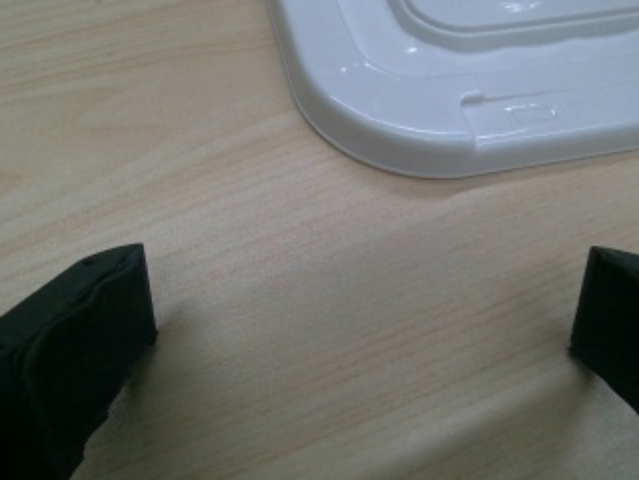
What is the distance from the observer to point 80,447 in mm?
63

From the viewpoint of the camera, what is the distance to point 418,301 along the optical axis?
0.339 ft

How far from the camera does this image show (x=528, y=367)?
9.6cm

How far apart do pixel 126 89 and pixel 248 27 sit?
0.144 feet

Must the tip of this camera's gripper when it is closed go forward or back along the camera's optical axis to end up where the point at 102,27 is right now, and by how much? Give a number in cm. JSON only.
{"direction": "forward", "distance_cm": 3.0}

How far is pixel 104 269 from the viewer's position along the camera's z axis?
0.07 m

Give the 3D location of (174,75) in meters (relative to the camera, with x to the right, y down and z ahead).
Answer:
(-0.045, -0.051, 0.134)

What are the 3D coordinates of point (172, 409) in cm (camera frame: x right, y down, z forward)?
(-3.2, 3.7, 9.4)

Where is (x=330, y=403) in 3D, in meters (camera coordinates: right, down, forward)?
(0.002, 0.035, 0.094)

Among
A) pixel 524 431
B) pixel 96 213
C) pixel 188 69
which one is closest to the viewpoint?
pixel 524 431

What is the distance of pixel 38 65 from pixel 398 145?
11.6 cm

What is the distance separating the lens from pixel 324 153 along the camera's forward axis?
121 millimetres

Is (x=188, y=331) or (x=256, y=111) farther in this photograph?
(x=256, y=111)

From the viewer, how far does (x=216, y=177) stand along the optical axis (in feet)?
0.39

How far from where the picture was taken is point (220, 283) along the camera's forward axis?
10.6 centimetres

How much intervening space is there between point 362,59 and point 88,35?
3.63 inches

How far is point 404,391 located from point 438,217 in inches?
1.76

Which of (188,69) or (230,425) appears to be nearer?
(230,425)

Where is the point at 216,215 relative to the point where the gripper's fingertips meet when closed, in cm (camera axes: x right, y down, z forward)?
(-3.7, -1.4, 0.0)

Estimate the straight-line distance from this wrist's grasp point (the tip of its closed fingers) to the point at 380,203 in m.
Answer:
0.02

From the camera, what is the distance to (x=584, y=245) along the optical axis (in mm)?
109

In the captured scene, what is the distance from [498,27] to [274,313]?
105mm

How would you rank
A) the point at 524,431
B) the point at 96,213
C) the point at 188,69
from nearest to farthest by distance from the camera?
the point at 524,431 → the point at 96,213 → the point at 188,69

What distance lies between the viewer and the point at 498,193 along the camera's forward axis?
4.53 inches

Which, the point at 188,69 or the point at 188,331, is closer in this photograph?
the point at 188,331

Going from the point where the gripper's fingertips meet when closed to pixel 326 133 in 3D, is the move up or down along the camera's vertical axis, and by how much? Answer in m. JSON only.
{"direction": "up", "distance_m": 0.037}

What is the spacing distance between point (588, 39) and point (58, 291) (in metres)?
0.15
